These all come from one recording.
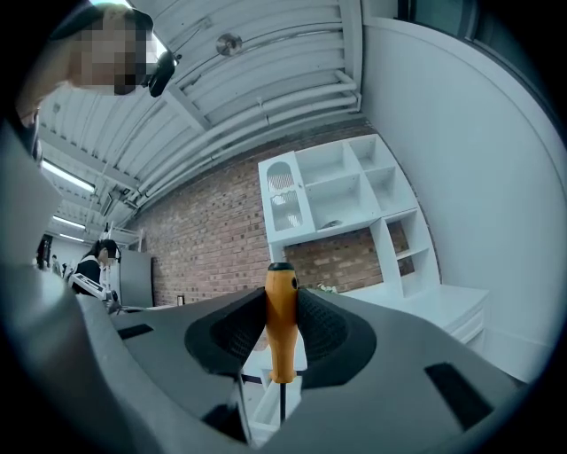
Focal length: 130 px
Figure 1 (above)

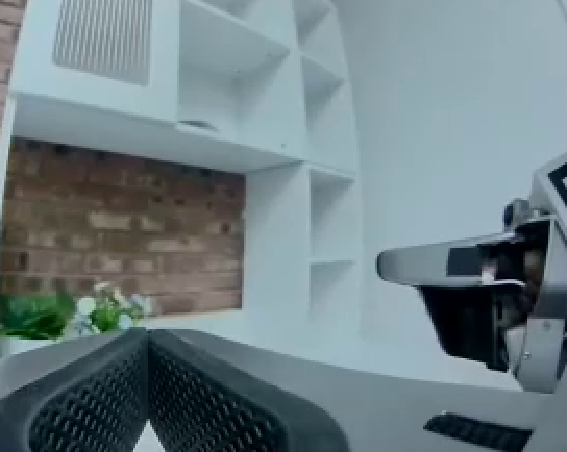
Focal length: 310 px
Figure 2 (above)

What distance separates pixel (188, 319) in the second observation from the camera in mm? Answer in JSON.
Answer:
{"estimate_mm": 840}
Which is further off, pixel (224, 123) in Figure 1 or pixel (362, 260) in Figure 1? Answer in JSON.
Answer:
{"estimate": "pixel (224, 123) in Figure 1"}
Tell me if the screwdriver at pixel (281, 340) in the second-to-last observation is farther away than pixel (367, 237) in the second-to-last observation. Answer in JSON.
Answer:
{"estimate": false}
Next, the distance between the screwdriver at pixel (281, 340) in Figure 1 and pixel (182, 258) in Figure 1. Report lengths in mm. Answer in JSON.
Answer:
{"estimate_mm": 1823}
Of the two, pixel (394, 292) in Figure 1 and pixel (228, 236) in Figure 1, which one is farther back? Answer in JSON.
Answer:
{"estimate": "pixel (228, 236) in Figure 1"}
